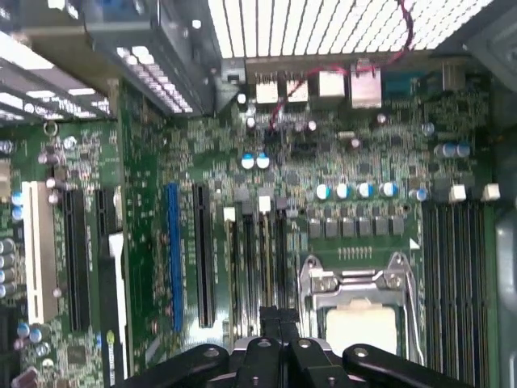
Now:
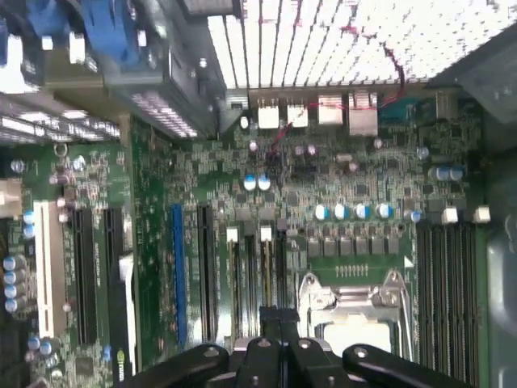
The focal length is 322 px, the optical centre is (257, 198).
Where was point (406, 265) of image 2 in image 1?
[412, 247]
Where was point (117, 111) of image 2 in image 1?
[105, 76]
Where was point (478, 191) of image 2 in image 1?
[486, 170]
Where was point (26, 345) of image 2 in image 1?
[15, 333]
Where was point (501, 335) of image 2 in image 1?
[511, 318]
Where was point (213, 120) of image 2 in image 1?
[209, 95]
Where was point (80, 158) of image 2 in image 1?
[71, 137]
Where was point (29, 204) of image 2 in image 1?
[18, 186]
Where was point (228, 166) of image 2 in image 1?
[225, 145]
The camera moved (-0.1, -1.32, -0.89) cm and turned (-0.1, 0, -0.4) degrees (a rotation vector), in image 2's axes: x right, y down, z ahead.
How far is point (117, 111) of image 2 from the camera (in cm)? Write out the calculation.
In image 1: (105, 76)
Lens distortion: small
With the camera's turn undone = (105, 76) rotated by (0.1, 0, 0.4) degrees = (106, 74)
Disparity in y = 74 - 111 = -37 px
Pixels from centre = 74 - 198 = -124 px
Depth = (focal length * move down - pixels from centre * move ahead) / disparity = (322 * (-1.32) - (-124) * (-0.89)) / (-37) = (-425.04 - 110.36) / (-37) = -535.4 / (-37) = 14.5 cm
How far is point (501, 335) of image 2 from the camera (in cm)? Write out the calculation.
In image 1: (511, 318)
Lens distortion: small
With the camera's turn undone = (511, 318) rotated by (0.1, 0, 0.4) degrees = (510, 319)
Disparity in y = 319 - 335 = -16 px
Pixels from centre = 319 - 198 = 121 px
Depth = (focal length * move down - pixels from centre * move ahead) / disparity = (322 * (-1.32) - 121 * (-0.89)) / (-16) = (-425.04 - (-107.69)) / (-16) = -317.35 / (-16) = 19.8 cm
